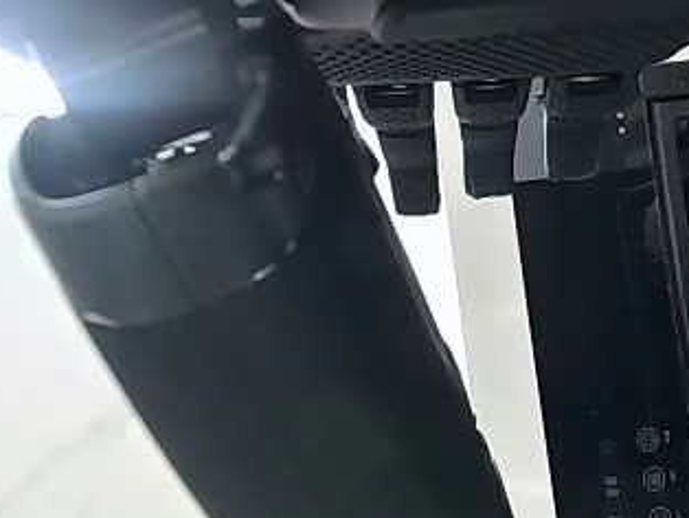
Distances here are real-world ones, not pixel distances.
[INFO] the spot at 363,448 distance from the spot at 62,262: 35 mm
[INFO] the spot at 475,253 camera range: 370 mm
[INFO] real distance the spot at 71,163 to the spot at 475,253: 323 mm
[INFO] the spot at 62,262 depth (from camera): 63 mm
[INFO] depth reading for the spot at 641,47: 71 mm
